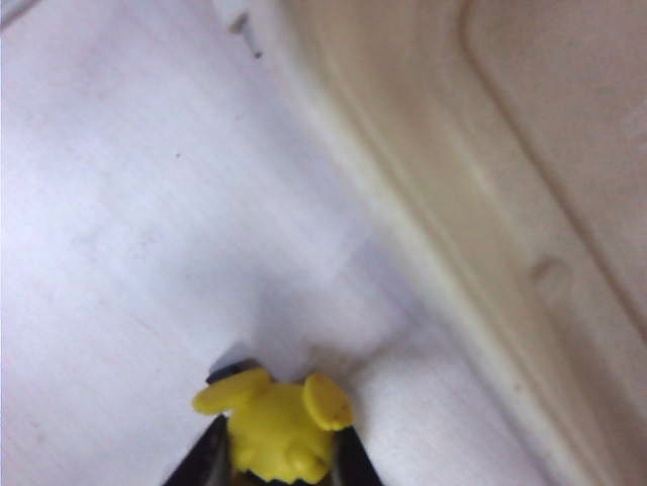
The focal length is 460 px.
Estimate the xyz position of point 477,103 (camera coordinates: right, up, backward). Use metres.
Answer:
(0.031, 0.029, -0.097)

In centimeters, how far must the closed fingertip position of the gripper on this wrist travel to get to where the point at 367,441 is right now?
3.0

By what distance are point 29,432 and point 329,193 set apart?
10.7 centimetres

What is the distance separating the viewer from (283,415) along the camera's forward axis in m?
0.09

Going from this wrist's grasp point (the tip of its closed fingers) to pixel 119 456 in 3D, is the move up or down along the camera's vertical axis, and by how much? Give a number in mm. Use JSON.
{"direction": "down", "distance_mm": 21}

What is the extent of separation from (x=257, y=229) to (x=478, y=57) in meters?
0.06

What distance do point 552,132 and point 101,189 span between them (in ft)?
0.34

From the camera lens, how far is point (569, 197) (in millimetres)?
99

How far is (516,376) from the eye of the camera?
0.353 feet

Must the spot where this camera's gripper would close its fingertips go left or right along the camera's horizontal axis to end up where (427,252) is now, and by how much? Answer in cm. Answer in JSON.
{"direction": "right", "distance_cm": 3.1}

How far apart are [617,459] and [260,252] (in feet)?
0.32

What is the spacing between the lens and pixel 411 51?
9.6 centimetres

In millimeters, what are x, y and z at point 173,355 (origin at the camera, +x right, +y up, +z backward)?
(-40, -29, -117)

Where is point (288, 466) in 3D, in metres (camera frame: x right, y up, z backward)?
(-0.008, -0.043, -0.088)

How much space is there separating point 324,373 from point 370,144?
56 mm

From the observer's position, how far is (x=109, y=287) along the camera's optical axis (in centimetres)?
11.6

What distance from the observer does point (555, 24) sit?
9.3cm

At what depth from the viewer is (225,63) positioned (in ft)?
0.33

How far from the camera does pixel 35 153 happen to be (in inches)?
4.37

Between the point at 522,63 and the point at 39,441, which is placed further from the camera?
the point at 39,441

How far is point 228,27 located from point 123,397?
0.313 ft

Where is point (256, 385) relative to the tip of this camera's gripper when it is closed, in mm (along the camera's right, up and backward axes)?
(-7, 7, -2)

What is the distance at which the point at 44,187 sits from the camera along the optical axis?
0.11m

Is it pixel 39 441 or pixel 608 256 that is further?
pixel 39 441
